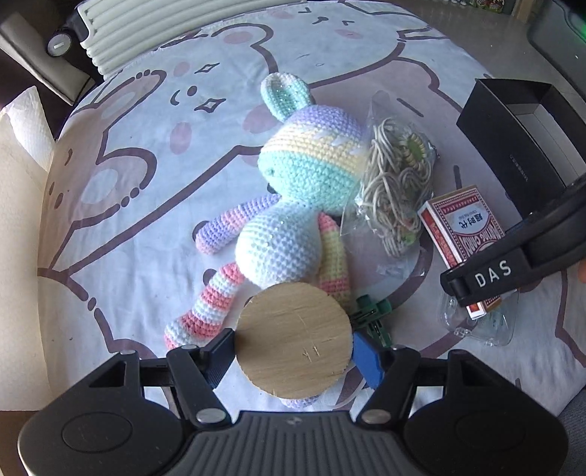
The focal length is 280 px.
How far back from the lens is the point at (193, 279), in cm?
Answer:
21.3 centimetres.
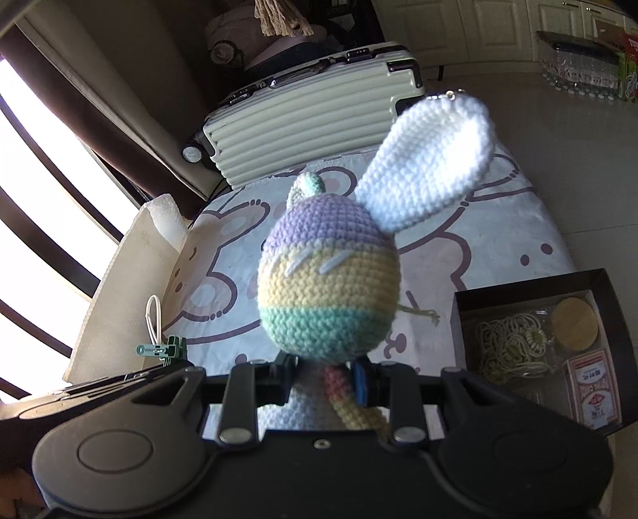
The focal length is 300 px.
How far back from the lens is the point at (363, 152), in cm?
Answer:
54.7 centimetres.
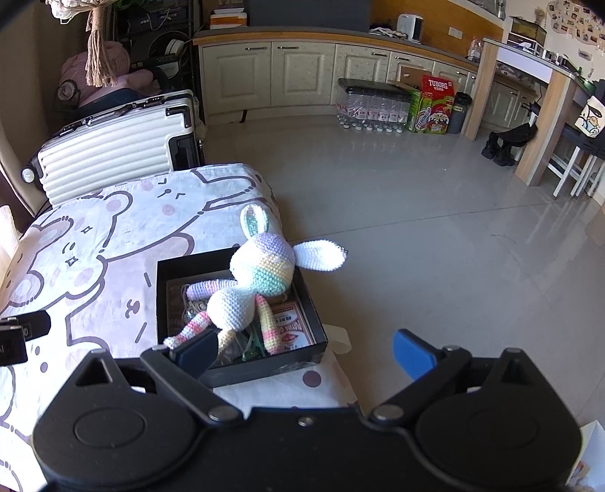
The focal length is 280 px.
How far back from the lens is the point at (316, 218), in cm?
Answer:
82.1 centimetres.
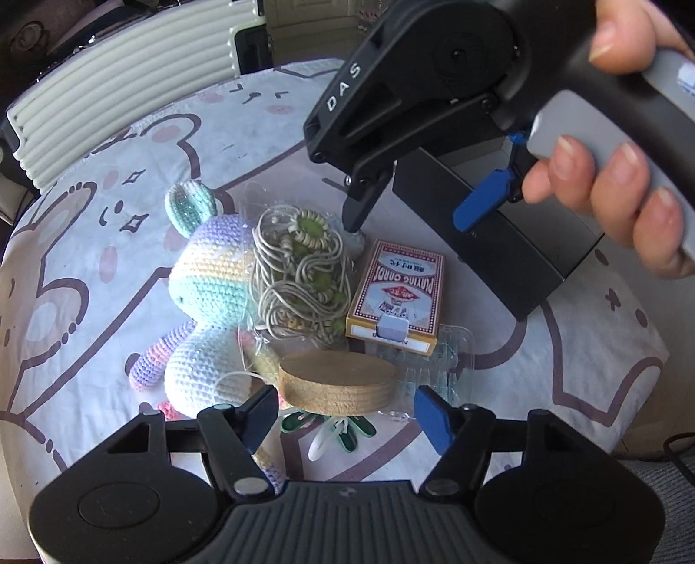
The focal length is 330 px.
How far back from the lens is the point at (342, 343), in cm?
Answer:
22.4 centimetres.
